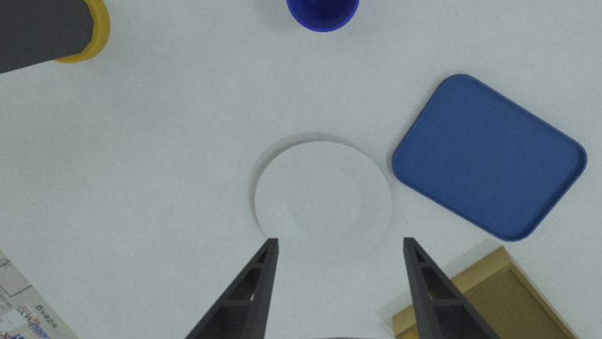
Check whether the tray at pixel (487,159) sits less than 70 centimetres away from the jaw tips.
yes
Check whether the plate at pixel (323,203) sits less than 21 centimetres away from the jaw tips.
no
Check whether pixel (412,119) sits less than 88 centimetres away from the jaw tips.
yes
Check whether pixel (473,81) sits less than 20 centimetres away from the jaw tips.
no
Check whether pixel (300,221) sits less than 90 centimetres away from the jaw tips.
yes
